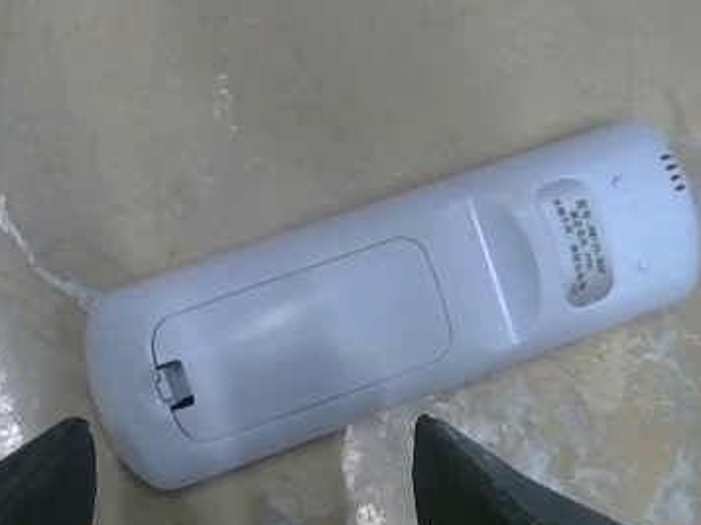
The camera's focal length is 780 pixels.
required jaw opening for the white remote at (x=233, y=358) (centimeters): 4.3
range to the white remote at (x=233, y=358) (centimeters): 15.9
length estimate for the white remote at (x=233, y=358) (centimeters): 13.7
